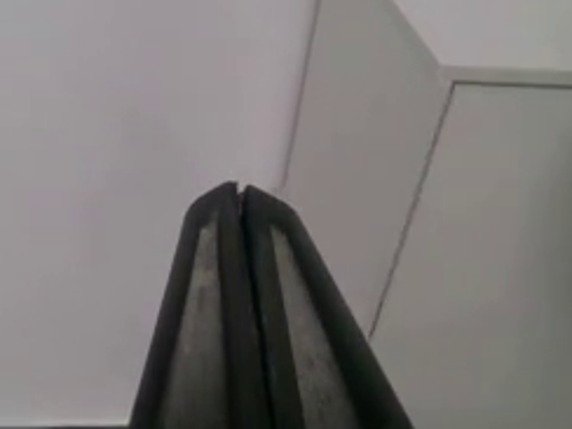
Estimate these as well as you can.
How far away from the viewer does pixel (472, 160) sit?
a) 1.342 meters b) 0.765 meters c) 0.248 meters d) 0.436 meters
d
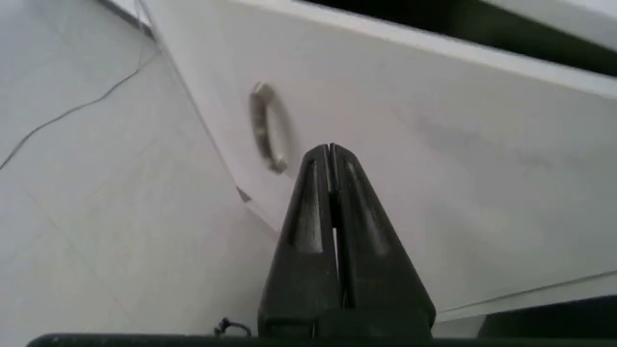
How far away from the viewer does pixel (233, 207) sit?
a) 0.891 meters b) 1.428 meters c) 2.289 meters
a
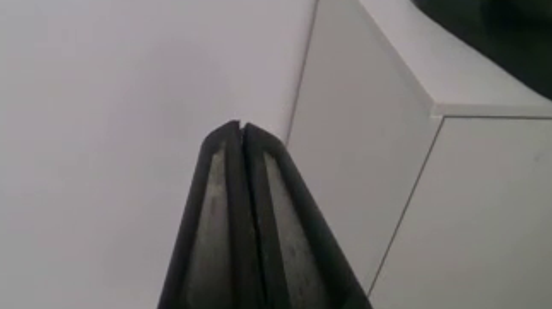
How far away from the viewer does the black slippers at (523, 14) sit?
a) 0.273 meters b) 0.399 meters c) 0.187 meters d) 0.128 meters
b
